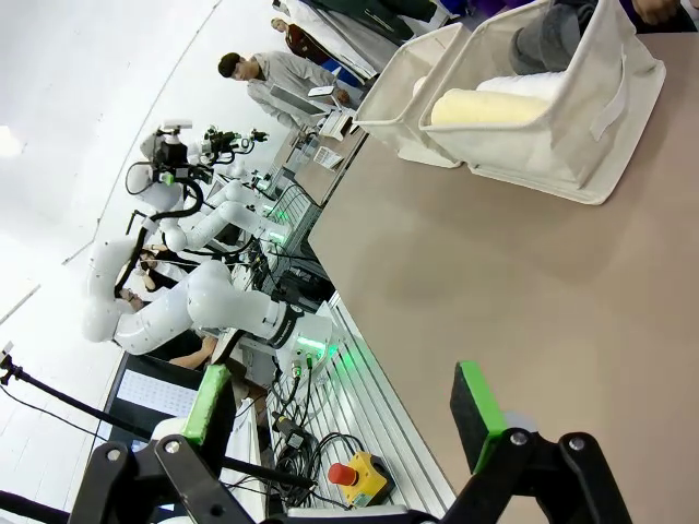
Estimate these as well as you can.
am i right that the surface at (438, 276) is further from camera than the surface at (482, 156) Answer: Yes
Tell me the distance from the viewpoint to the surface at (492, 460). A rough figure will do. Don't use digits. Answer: Eighty-seven millimetres
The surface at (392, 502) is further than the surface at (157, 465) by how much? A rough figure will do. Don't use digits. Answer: Five hundred six millimetres
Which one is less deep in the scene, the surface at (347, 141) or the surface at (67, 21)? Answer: The surface at (347, 141)
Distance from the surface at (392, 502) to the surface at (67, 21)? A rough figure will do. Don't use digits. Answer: Five thousand eight hundred fifty millimetres
